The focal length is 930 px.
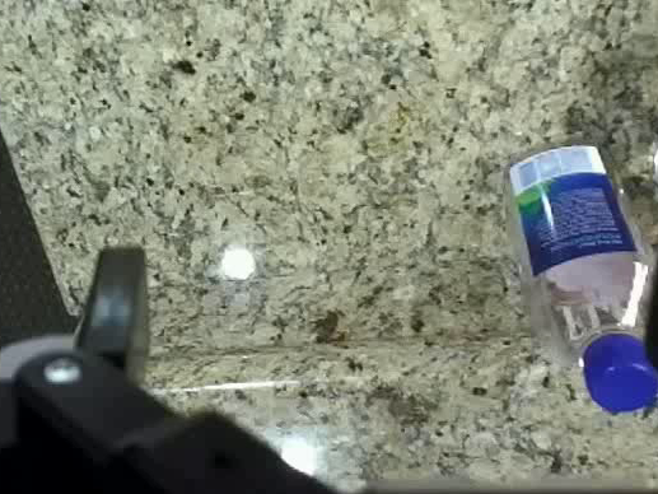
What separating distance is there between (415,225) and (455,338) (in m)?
0.093

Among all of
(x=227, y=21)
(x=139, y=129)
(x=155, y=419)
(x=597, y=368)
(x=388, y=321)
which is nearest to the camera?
(x=155, y=419)

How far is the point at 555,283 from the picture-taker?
462 mm

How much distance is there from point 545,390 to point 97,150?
33.7cm

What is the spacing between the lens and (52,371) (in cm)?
11.3

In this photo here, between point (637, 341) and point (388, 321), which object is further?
point (388, 321)

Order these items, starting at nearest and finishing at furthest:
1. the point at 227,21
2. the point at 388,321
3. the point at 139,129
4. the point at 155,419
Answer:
the point at 155,419
the point at 227,21
the point at 139,129
the point at 388,321

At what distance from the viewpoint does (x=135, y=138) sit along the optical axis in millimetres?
577

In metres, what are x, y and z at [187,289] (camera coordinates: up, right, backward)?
(-0.029, -0.098, -0.637)

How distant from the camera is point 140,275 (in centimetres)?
14.2

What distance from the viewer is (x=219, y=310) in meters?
0.644

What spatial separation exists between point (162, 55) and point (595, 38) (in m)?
0.246

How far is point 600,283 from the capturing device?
45.5cm

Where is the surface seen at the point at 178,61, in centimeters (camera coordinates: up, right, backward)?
(11.1, -9.0, -54.7)

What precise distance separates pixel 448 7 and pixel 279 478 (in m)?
0.463

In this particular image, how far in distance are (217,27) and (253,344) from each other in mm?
234

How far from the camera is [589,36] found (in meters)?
0.527

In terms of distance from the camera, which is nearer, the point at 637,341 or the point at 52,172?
the point at 637,341

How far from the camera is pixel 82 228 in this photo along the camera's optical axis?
618 millimetres

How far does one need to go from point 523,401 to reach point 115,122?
0.331 meters

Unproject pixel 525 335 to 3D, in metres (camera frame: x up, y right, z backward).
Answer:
(-0.058, 0.129, -0.642)

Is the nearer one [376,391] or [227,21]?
[227,21]

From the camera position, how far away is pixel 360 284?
2.060 ft
